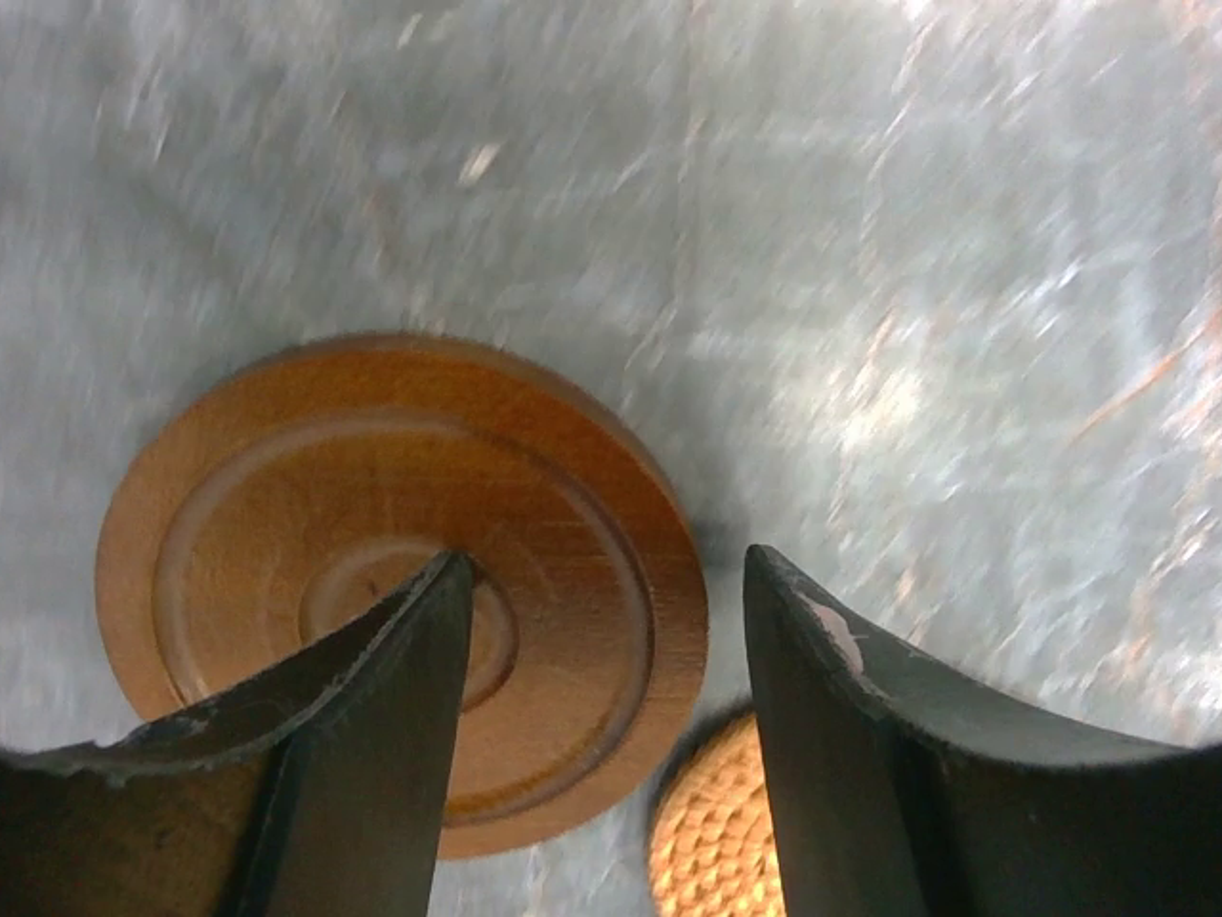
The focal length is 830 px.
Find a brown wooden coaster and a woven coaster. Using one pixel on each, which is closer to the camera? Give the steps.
Brown wooden coaster: at (396, 447), depth ≈ 13.8 cm
Woven coaster: at (716, 874), depth ≈ 18.2 cm
Depths: 13.8 < 18.2
Answer: brown wooden coaster
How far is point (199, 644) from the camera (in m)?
0.153
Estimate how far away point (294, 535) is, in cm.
14.5
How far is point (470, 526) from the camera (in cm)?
14.4
